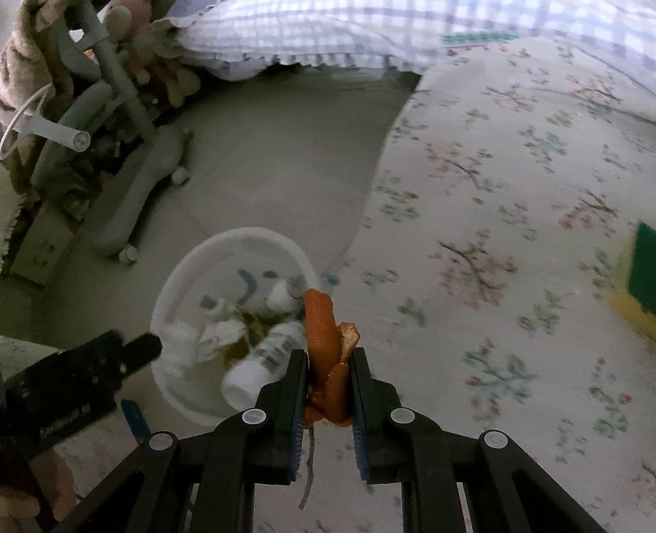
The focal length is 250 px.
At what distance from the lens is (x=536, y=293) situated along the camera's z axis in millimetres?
143

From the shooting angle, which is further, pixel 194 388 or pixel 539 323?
pixel 194 388

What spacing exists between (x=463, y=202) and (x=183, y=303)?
30.0 cm

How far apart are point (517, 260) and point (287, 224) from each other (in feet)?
1.836

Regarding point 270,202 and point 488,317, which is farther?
point 270,202

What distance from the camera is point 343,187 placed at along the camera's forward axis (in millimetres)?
647

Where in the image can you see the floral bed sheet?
(492,185)

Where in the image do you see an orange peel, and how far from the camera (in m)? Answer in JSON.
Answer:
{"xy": [322, 324], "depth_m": 0.111}

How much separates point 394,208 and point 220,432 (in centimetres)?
19.4

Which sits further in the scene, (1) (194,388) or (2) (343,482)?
(1) (194,388)

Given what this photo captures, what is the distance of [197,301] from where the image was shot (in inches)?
12.12

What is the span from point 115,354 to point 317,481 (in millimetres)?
149

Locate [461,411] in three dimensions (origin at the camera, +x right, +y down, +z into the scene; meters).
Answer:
(0.080, 0.083, 0.135)

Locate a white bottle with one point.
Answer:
(263, 361)

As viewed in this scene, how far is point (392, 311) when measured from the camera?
0.585 feet

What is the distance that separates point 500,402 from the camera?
0.417 feet

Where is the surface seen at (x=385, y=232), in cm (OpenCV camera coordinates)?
(4.6, -2.9, 20.6)

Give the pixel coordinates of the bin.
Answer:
(246, 236)

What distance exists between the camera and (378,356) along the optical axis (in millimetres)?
169

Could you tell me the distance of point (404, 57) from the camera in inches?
13.44

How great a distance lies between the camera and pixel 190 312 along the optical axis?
296mm
